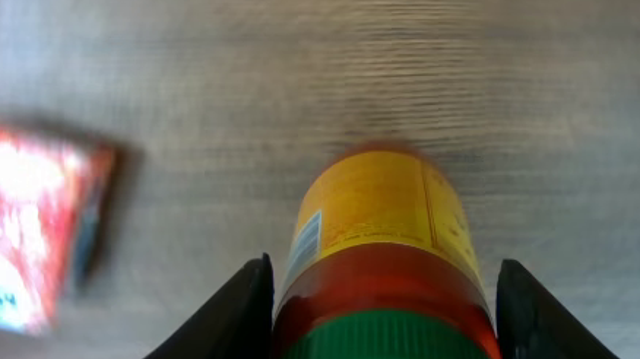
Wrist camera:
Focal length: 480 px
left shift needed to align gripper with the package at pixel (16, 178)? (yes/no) yes
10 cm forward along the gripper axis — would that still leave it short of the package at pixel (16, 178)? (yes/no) no
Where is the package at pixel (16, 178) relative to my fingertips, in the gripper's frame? 14.1 cm to the left, 2.6 cm down, 7.9 cm forward
